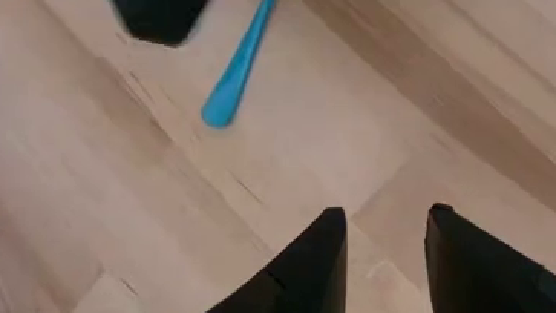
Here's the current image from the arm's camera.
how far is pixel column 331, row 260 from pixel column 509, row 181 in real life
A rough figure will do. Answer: Approximately 182 mm.
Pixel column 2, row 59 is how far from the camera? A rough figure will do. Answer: Around 347 mm.
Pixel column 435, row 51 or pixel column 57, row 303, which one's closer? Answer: Looks like pixel column 435, row 51.
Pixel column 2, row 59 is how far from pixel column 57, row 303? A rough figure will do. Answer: Best guess: 162 mm.
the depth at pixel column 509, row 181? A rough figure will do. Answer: Approximately 228 mm.
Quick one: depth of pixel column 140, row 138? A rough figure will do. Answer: It's 309 mm away.
